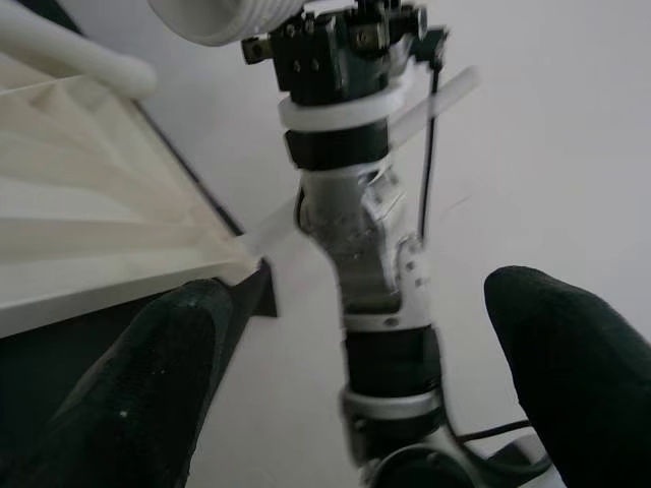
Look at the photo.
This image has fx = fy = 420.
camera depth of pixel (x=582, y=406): 6.8 cm
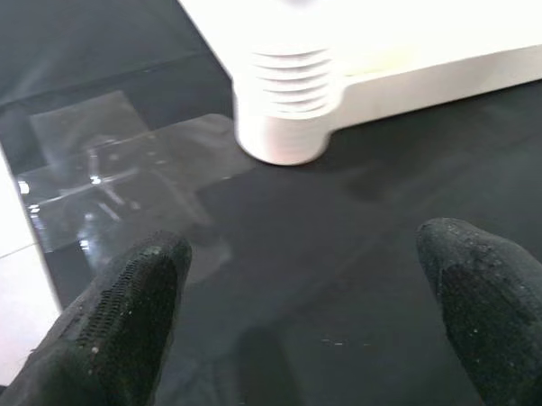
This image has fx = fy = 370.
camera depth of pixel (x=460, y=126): 24.4 cm
